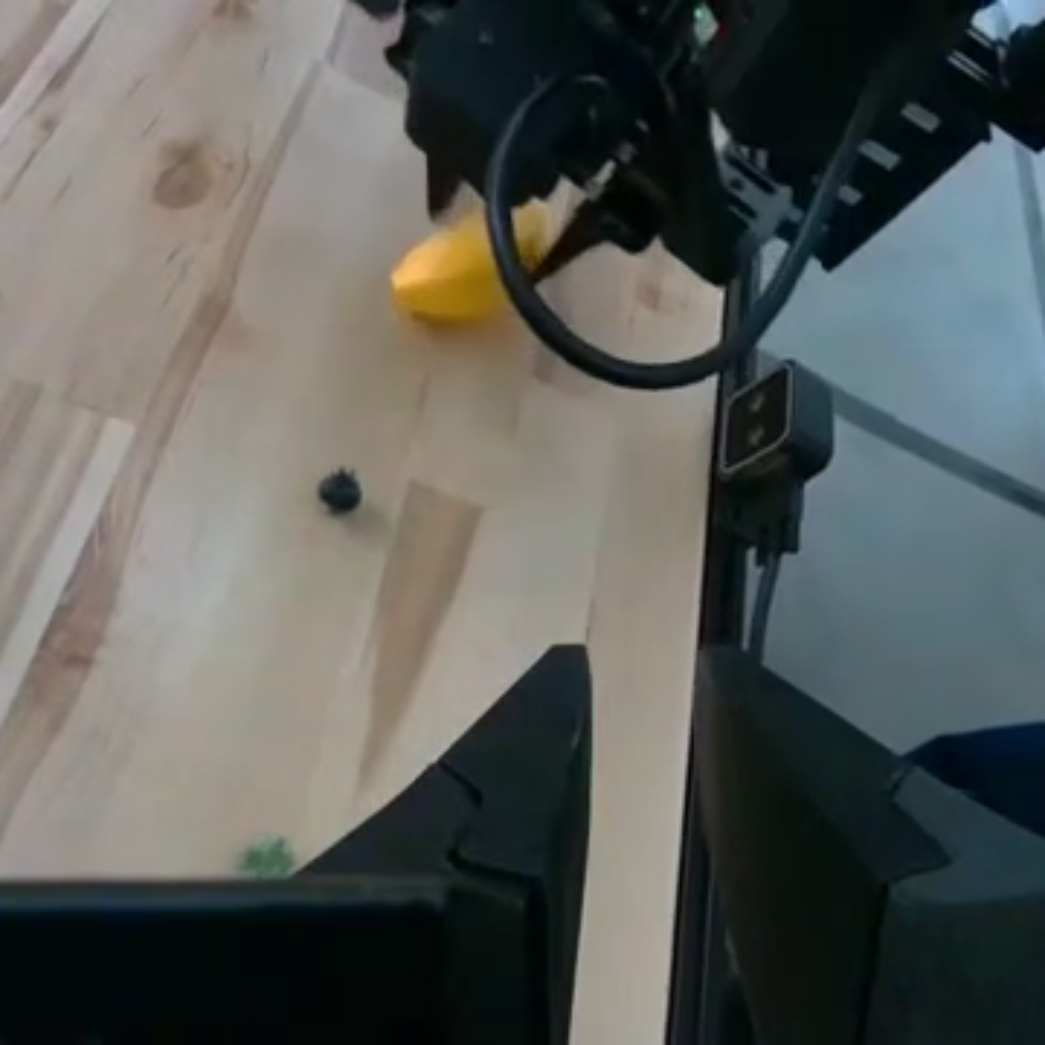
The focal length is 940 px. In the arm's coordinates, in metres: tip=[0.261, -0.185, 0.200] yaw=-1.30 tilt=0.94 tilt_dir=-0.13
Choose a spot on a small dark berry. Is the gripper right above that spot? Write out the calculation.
Small dark berry: at (338, 492)
Going straight down, the gripper lands at: (264, 899)
Gap right in the picture ≈ 0.003 m
Gap up in the picture ≈ 0.135 m
Picture right, in the arm's axes = (cos(yaw), sin(yaw)) = (cos(-1.30), sin(-1.30)) = (0.267, -0.964)
Picture up, in the arm's axes = (-sin(yaw), cos(yaw)) = (0.964, 0.267)
Move = gap right * picture right + gap up * picture up = 0.003 * (0.267, -0.964) + 0.135 * (0.964, 0.267) = (0.131, 0.033) m
Goal = tip + move = (0.261, -0.185) + (0.131, 0.033) = (0.392, -0.152) m
Distance to move = sqrt(0.131^2 + 0.033^2) = 0.135 m
Lined up (within 0.02 m)? 0.135 >= 0.02, so no
